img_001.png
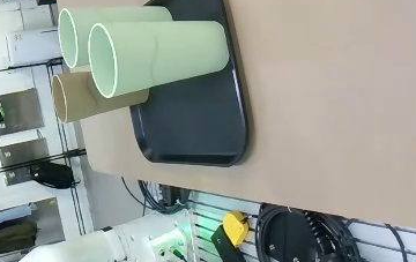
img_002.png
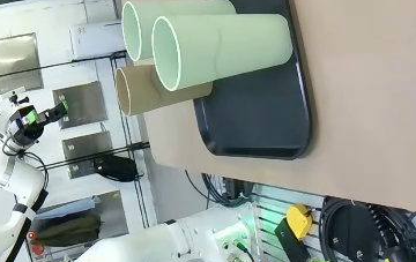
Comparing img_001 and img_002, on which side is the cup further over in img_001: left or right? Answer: left
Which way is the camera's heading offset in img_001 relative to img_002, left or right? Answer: right
